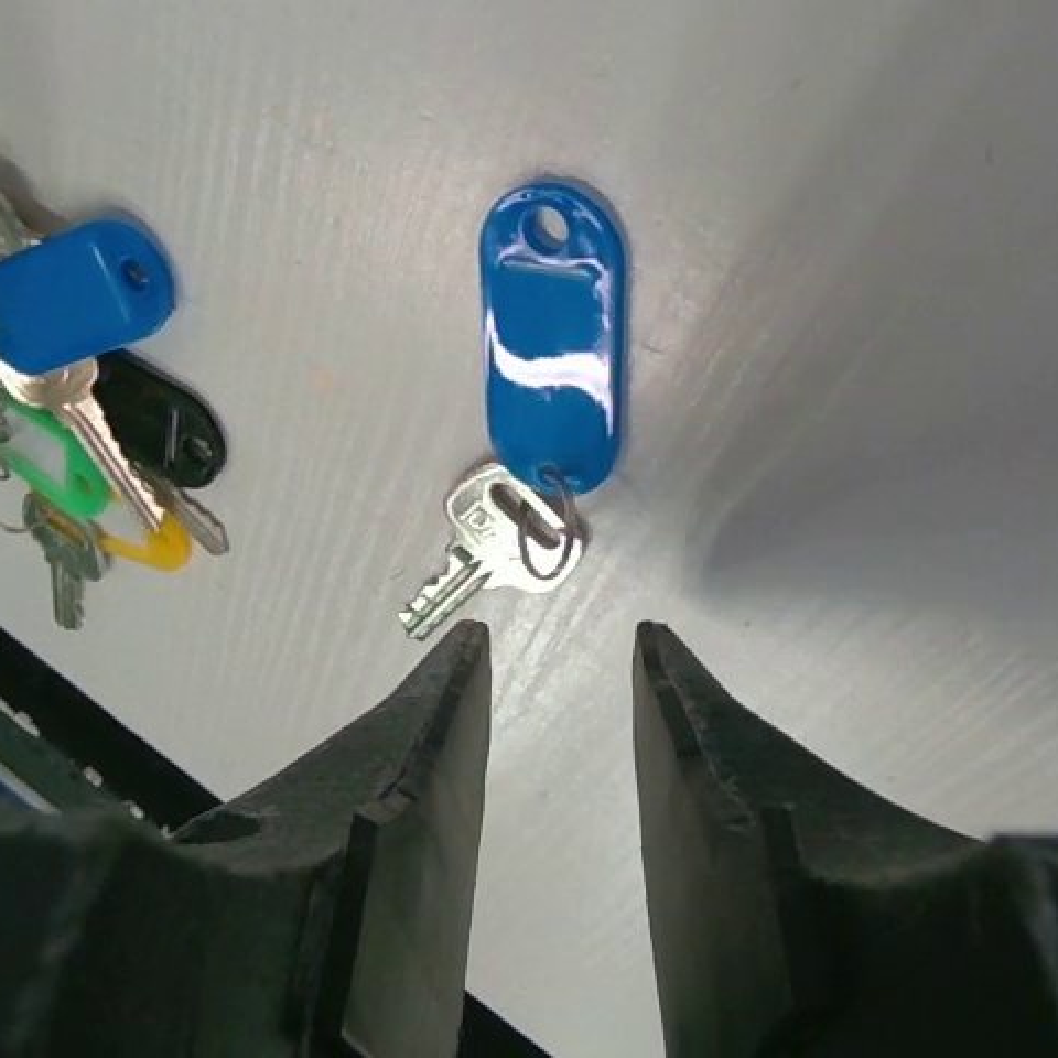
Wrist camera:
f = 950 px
1. Camera-wise, the blue key at pixel (552, 254) or the blue-tagged key at pixel (71, 298), which is closer?
the blue key
2. length the blue key at pixel (552, 254) please
[millimeters]
about 48 millimeters
